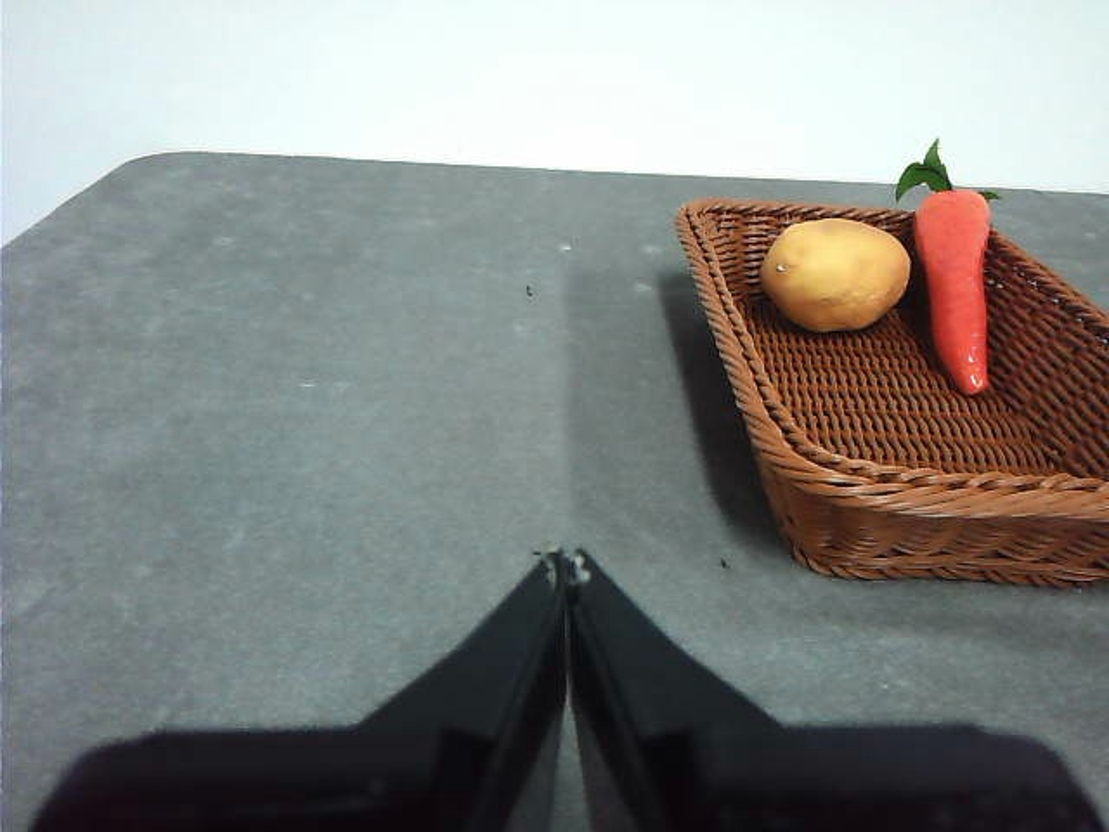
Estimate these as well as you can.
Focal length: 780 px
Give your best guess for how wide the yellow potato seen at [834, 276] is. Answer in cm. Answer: 7.9
